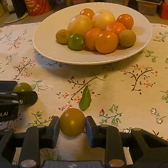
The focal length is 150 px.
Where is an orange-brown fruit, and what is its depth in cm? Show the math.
Pixel: (72, 130)
Edges: (72, 107), (72, 137)
Size in pixels = 137 - 107 = 30 px
True size: about 2.8 cm
Distance = focal length * true size / size in pixels = 150 * 2.8 / 30 = 14.0 cm
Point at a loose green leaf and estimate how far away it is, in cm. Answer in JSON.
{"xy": [85, 99], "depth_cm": 19.8}
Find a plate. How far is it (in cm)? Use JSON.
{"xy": [49, 45], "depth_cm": 24.5}
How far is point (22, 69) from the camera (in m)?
0.261
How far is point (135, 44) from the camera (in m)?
0.204
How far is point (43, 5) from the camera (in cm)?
116.3
